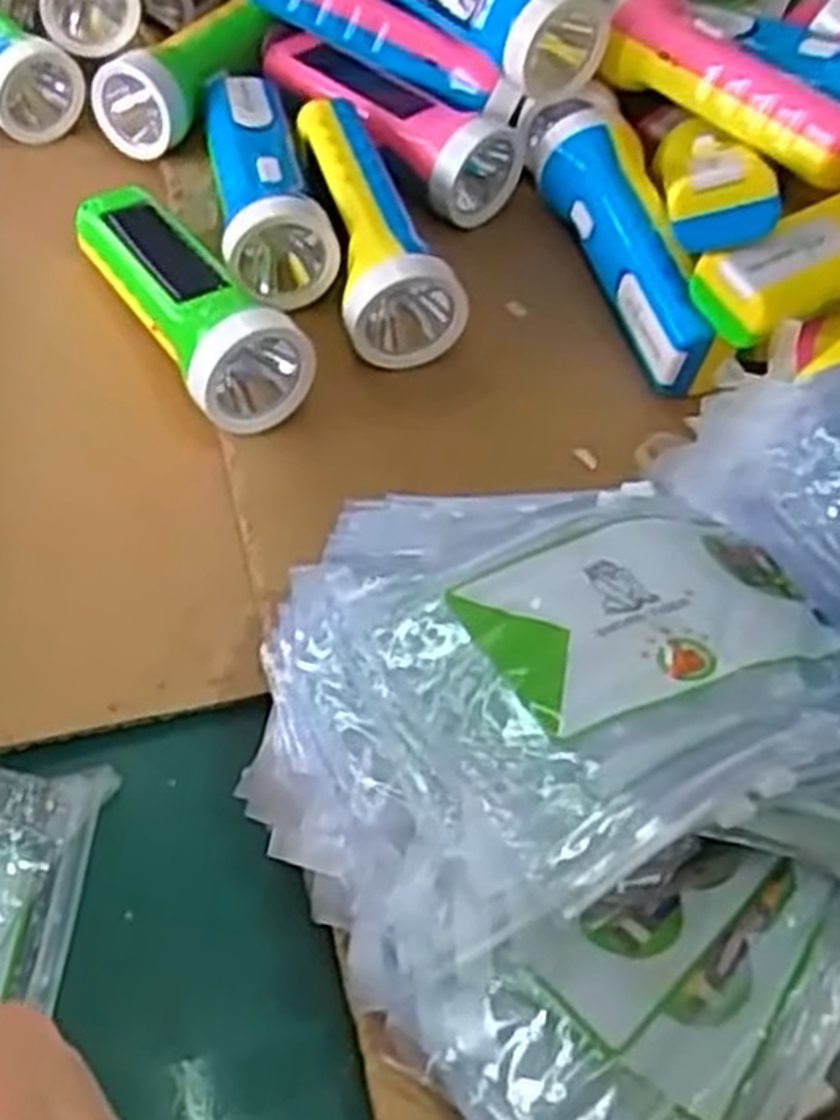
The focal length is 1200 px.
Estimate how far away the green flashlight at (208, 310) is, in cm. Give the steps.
Opposite edges: (112, 189), (284, 423)
Physical size ≈ 13.6 cm
Apparent size = √((284 − 112)² + (423 − 189)²) = 290 px
Depth = focal length × physical size / apparent size = 1200 × 13.6 / 290 = 56.3 cm
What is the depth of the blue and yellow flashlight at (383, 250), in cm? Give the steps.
Opposite edges: (347, 102), (411, 370)
Physical size ≈ 13.6 cm
Apparent size = √((411 − 347)² + (370 − 102)²) = 276 px
Depth = focal length × physical size / apparent size = 1200 × 13.6 / 276 = 59.1 cm
